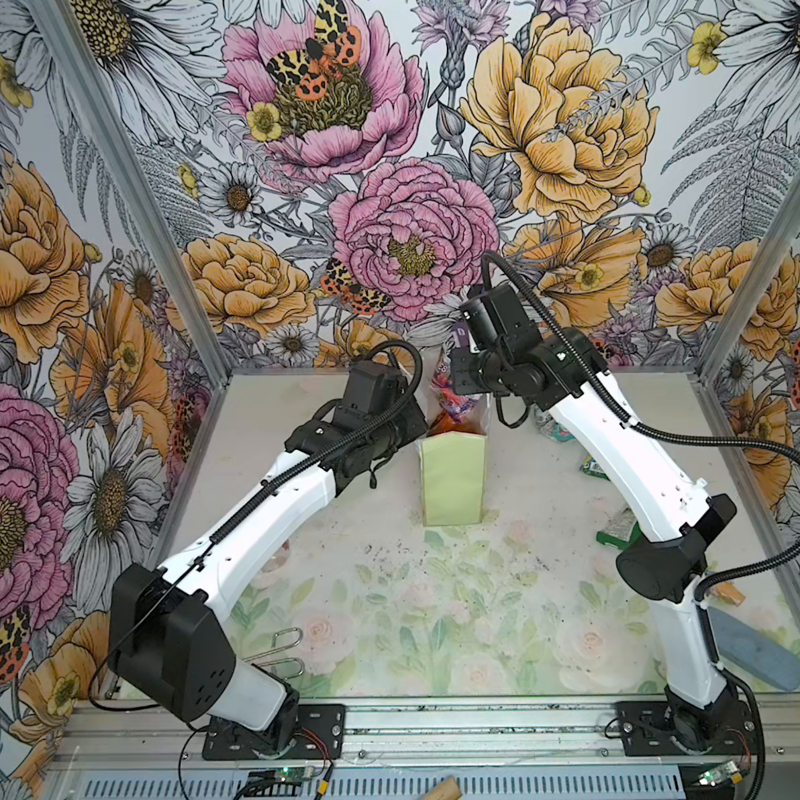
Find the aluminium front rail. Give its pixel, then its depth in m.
(592, 721), 0.788 m
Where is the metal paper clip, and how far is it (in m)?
(261, 657), 0.826 m
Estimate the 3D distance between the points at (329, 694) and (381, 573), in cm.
20.5
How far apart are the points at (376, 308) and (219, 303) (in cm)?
34.4
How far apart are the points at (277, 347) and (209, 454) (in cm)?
30.2
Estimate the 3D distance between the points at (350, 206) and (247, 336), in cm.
43.1
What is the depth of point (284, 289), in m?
1.102
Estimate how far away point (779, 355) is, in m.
1.021
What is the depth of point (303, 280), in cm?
108.5
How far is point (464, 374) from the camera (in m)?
0.691
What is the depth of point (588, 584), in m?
0.905
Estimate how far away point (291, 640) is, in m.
0.840
